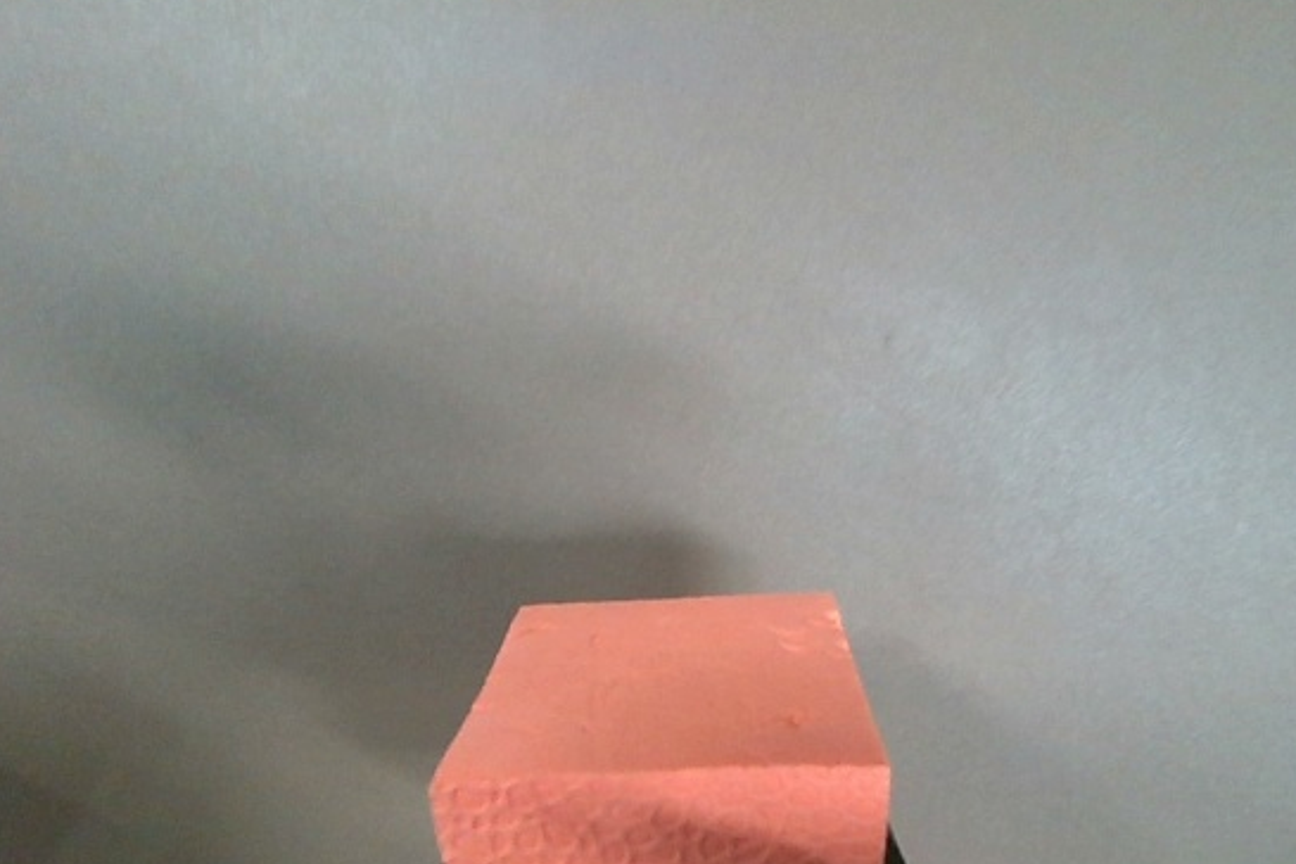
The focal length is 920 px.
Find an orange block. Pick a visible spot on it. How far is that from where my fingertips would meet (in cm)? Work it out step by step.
Where the fingertips would meet: at (683, 834), depth ≈ 16.4 cm
Orange block: at (661, 786), depth ≈ 11.9 cm
Forward = object depth − fingertip depth = 11.9 − 16.4 = -4.5 cm
Right of the fingertips ≈ 0.0 cm
Down from the fingertips ≈ -2.2 cm
Straight-line distance = √(forward² + right² + down²) = √((-4.5)² + 0.0² + (-2.2)²) = 5.0 cm
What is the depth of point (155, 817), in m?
0.231
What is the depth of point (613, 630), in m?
0.162
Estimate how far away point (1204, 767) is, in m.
0.235
